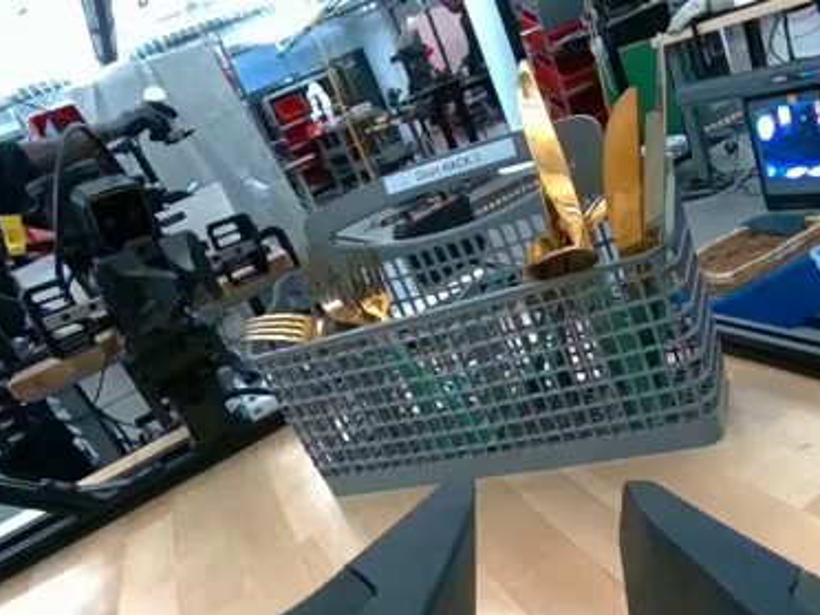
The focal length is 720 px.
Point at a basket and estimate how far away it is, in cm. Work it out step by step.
Location: (519, 375)
Edges: (300, 344), (702, 292)
Apparent size = sqrt((702 - 300)^2 + (344 - 292)^2) = 405 px
Real size ≈ 26.2 cm
Depth = focal length * real size / apparent size = 720 * 26.2 / 405 = 46.6 cm
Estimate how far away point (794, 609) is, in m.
0.065
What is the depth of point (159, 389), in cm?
70.9
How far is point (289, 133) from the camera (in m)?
4.567
